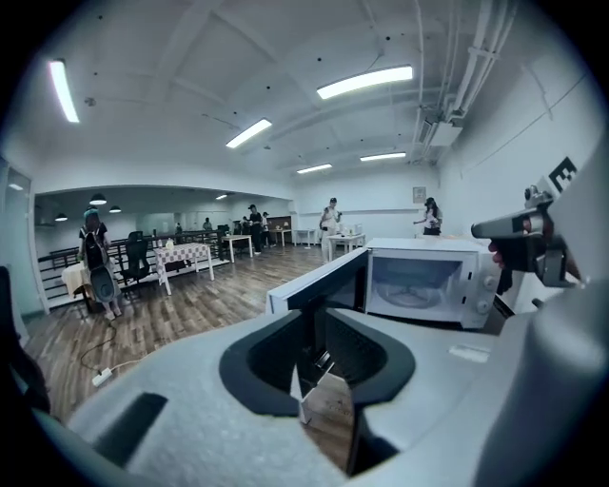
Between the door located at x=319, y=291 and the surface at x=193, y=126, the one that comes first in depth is the door located at x=319, y=291.
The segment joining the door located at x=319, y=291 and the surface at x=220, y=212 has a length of 22.2 feet.
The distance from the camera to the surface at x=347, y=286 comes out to 1.1 feet.
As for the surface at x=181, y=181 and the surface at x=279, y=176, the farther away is the surface at x=279, y=176.
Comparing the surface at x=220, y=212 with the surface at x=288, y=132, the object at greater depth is the surface at x=220, y=212.
